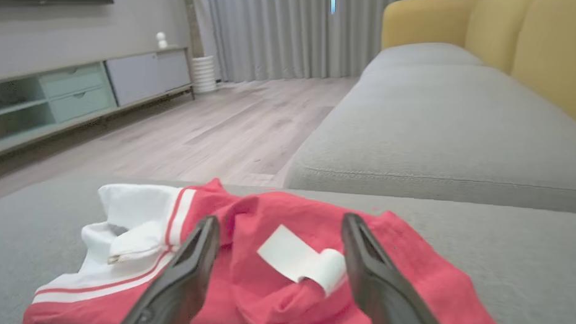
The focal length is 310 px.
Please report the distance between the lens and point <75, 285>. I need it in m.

The depth is 0.21 metres.

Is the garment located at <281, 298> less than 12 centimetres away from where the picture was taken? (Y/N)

N.

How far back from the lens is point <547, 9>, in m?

The camera is 1.00 metres from point <547, 9>.

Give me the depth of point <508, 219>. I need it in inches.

Maybe 12 inches.

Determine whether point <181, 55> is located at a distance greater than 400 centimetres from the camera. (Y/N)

N.

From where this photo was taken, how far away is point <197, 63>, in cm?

318 centimetres, roughly.

